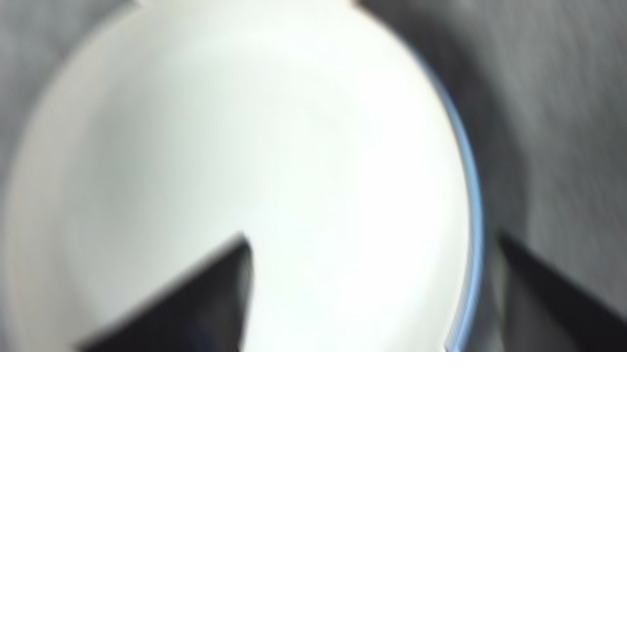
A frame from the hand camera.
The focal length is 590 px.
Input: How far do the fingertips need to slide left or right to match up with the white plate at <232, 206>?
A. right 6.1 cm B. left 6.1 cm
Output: B
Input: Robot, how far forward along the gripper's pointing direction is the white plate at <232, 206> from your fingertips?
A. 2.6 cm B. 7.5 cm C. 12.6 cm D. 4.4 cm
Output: C
